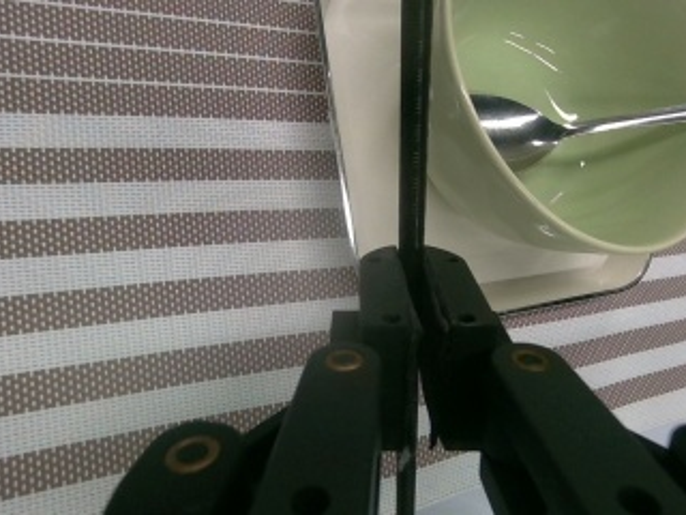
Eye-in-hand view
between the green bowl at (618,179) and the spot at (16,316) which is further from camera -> green bowl at (618,179)
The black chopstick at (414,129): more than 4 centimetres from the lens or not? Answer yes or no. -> yes
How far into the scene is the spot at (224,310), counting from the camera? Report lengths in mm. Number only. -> 160
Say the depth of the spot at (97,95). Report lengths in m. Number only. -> 0.155
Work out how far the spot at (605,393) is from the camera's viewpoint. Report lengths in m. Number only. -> 0.213
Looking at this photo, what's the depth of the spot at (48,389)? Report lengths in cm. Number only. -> 14.0
